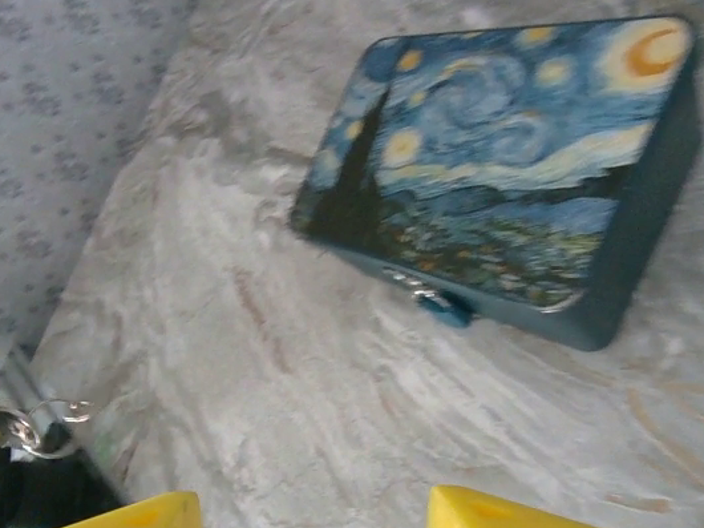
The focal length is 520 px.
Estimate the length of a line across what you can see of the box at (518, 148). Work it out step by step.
Real size ≈ 18.5 cm
Edges: (352, 73), (668, 216)
Size in the image = √((668 − 352)² + (216 − 73)²) = 347 px
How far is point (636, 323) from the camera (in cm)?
24.4
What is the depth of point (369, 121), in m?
0.289
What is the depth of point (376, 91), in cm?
29.3
